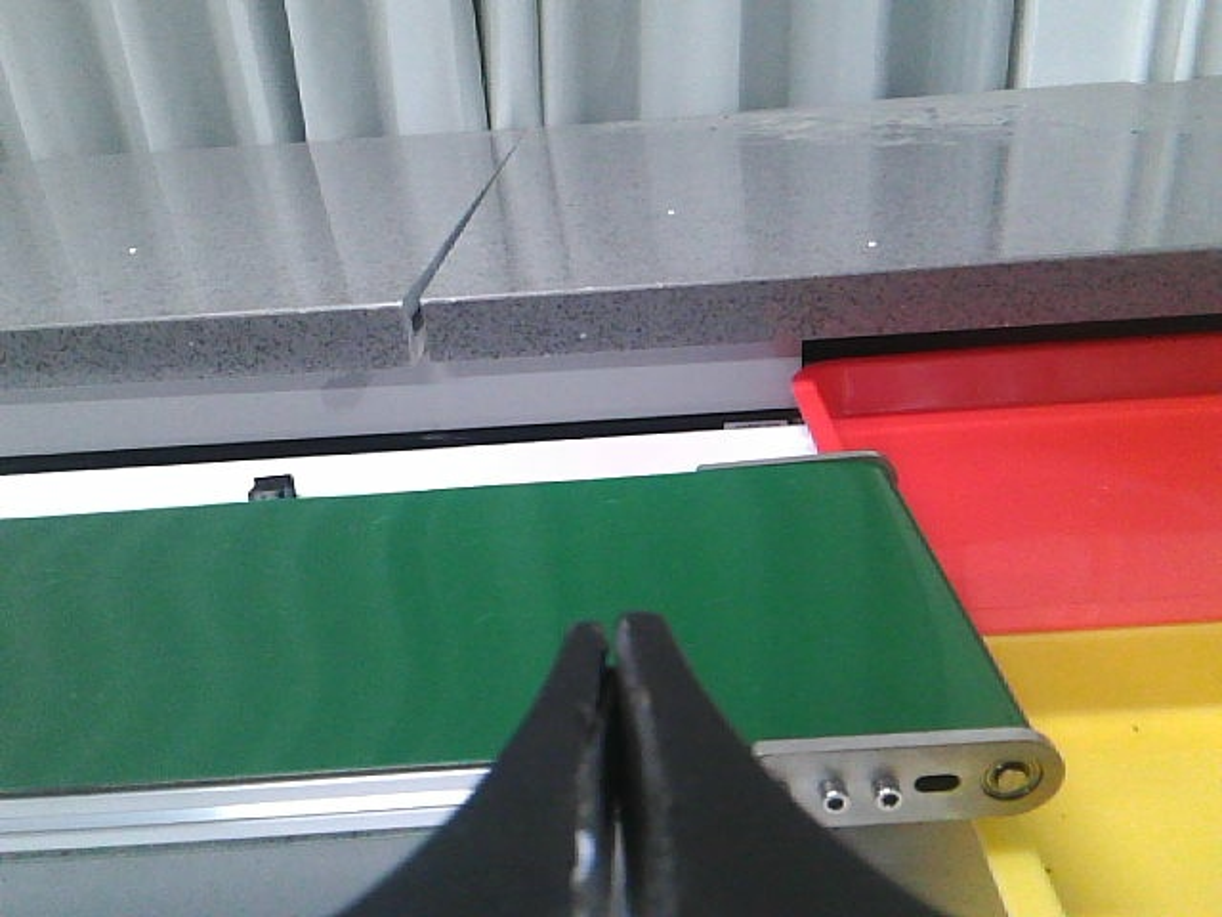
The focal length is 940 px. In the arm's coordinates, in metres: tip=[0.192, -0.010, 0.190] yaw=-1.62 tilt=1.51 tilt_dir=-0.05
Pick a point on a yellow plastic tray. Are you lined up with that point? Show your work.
Yellow plastic tray: at (1127, 845)
Spot straight below the gripper: below the picture
Offset right in the picture ≈ 0.146 m
Offset up in the picture ≈ 0.121 m
Picture right, in the arm's axes = (cos(yaw), sin(yaw)) = (cos(-1.62), sin(-1.62)) = (-0.049, -0.999)
Picture up, in the arm's axes = (-sin(yaw), cos(yaw)) = (0.999, -0.049)
Move = offset right * picture right + offset up * picture up = 0.146 * (-0.049, -0.999) + 0.121 * (0.999, -0.049) = (0.114, -0.152) m
New position = tip + move = (0.192, -0.010) + (0.114, -0.152) = (0.306, -0.162) m
Length of the move = sqrt(0.114^2 + (-0.152)^2) = 0.190 m
Lined up (within 0.02 m)? 0.190 >= 0.02, so no
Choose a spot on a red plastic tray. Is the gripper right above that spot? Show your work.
Red plastic tray: at (1058, 467)
Spot straight below the gripper: below the picture
Offset right in the picture ≈ 0.221 m
Offset up in the picture ≈ 0.352 m
Picture right, in the arm's axes = (cos(yaw), sin(yaw)) = (cos(-1.62), sin(-1.62)) = (-0.049, -0.999)
Picture up, in the arm's axes = (-sin(yaw), cos(yaw)) = (0.999, -0.049)
Move = offset right * picture right + offset up * picture up = 0.221 * (-0.049, -0.999) + 0.352 * (0.999, -0.049) = (0.341, -0.238) m
New position = tip + move = (0.192, -0.010) + (0.341, -0.238) = (0.533, -0.248) m
Length of the move = sqrt(0.341^2 + (-0.238)^2) = 0.416 m
Lined up (within 0.02 m)? 0.416 >= 0.02, so no
